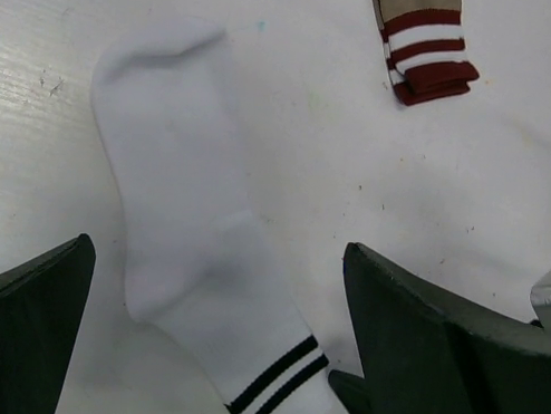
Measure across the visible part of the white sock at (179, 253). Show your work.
True size ~ 8.8 cm
Endpoints: (125, 270), (261, 228)
Size in the image = sqrt((261 - 125)**2 + (270 - 228)**2) = 142 px
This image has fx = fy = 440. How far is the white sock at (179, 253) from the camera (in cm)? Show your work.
Depth = focal length * true size / size in the image = 440 * 8.8 / 142 = 27.3 cm
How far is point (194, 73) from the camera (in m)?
0.256
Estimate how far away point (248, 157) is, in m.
0.274
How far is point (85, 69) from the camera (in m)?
0.232
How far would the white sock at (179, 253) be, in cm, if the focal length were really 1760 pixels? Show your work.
Depth = focal length * true size / size in the image = 1760 * 8.8 / 142 = 109.1 cm
